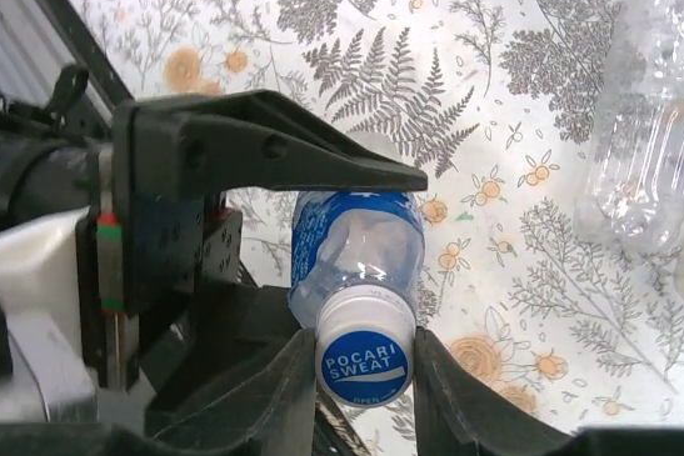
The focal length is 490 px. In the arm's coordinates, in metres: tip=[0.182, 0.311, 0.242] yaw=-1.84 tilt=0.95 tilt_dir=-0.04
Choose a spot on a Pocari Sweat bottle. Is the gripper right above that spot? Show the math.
Pocari Sweat bottle: at (359, 241)
Spot straight below the gripper: (464, 315)
Offset right in the image ≈ -0.008 m
Offset up in the image ≈ 0.033 m
Image right, in the arm's axes = (cos(yaw), sin(yaw)) = (cos(-1.84), sin(-1.84)) = (-0.266, -0.964)
Image up, in the arm's axes = (-sin(yaw), cos(yaw)) = (0.964, -0.266)
Move = offset right × image right + offset up × image up = -0.008 × (-0.266, -0.964) + 0.033 × (0.964, -0.266) = (0.034, -0.001) m
Goal = tip + move = (0.182, 0.311) + (0.034, -0.001) = (0.216, 0.310) m
Distance to move = √(0.034² + (-0.001)²) = 0.034 m
Lined up (within 0.02 m)? 0.034 ≥ 0.02, so no
